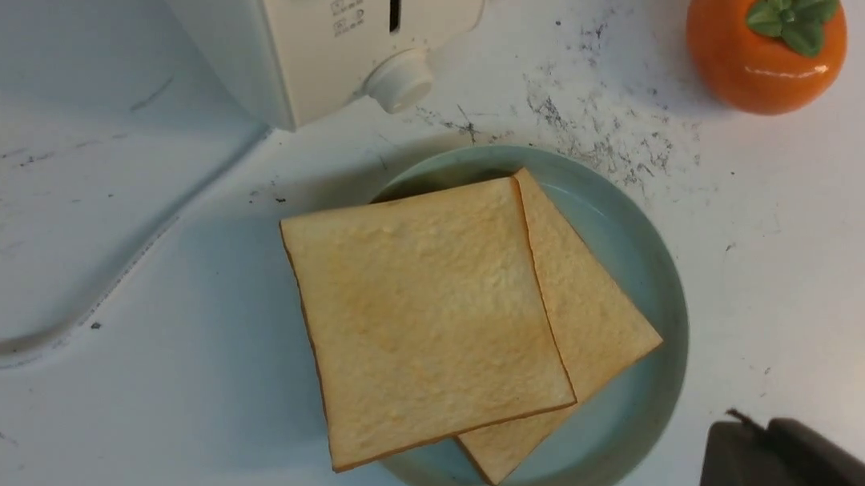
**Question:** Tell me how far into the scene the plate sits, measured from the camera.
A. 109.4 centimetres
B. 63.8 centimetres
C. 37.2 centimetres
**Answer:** C

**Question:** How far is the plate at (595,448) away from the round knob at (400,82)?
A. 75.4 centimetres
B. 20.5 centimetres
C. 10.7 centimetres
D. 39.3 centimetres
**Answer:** B

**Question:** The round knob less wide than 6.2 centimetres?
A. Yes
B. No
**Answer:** A

